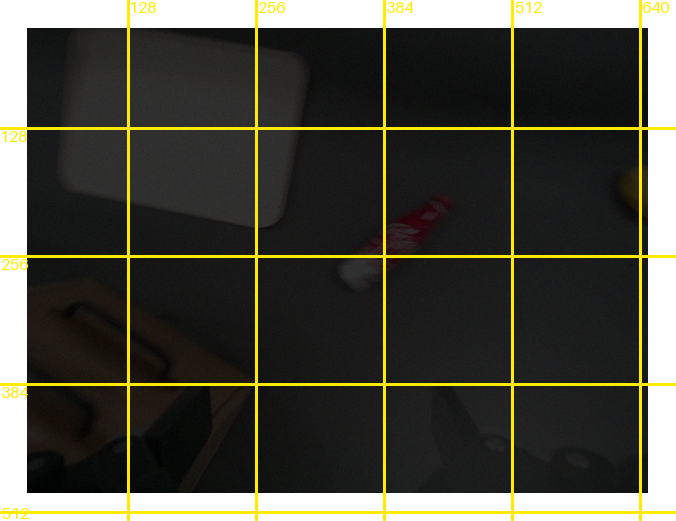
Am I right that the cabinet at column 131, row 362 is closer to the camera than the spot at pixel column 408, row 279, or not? yes
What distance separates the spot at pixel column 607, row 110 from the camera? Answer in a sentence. The z-distance from the camera to the spot at pixel column 607, row 110 is 536 millimeters.
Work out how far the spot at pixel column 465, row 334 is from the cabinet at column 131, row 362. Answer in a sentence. A straight line from the spot at pixel column 465, row 334 to the cabinet at column 131, row 362 would be 490 millimeters long.
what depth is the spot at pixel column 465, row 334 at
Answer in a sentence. The camera's distance to the spot at pixel column 465, row 334 comes out to 593 millimeters.
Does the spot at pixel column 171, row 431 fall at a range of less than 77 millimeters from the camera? no
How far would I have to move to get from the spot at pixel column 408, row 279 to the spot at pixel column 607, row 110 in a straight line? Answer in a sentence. The Euclidean distance from the spot at pixel column 408, row 279 to the spot at pixel column 607, row 110 measures 377 millimeters.
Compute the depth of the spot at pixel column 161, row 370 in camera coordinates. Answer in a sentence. Relative to the camera, the spot at pixel column 161, row 370 sits at a depth of 515 millimeters.
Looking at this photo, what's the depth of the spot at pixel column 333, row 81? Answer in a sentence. The spot at pixel column 333, row 81 sits 571 millimeters from the camera.
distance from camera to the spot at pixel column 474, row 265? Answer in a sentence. The camera depth at the spot at pixel column 474, row 265 is 580 millimeters.
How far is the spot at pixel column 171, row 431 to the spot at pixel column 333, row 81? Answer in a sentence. The distance from the spot at pixel column 171, row 431 to the spot at pixel column 333, row 81 is 565 millimeters.
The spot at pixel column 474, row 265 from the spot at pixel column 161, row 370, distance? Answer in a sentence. Measured in 3D, the distance from the spot at pixel column 474, row 265 to the spot at pixel column 161, row 370 is 481 millimeters.
